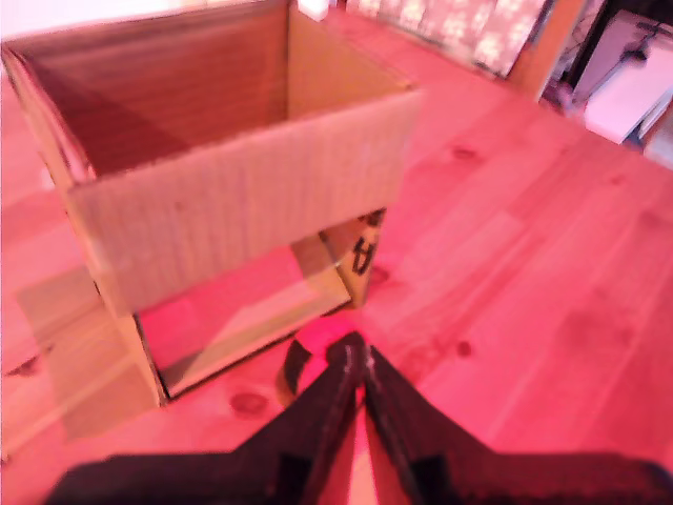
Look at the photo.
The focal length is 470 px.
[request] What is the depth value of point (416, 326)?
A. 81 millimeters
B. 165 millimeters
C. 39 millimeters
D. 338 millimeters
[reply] D
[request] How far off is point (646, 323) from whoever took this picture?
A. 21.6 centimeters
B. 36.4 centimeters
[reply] B
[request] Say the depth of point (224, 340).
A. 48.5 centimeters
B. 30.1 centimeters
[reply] B
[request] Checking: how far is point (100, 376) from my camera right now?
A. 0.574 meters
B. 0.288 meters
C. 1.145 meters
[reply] B
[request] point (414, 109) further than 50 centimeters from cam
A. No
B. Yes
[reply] A
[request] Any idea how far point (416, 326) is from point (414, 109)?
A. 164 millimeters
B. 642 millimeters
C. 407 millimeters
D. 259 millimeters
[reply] A
